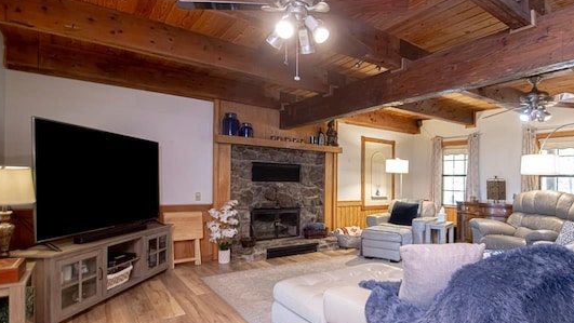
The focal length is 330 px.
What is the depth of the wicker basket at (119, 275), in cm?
356.3
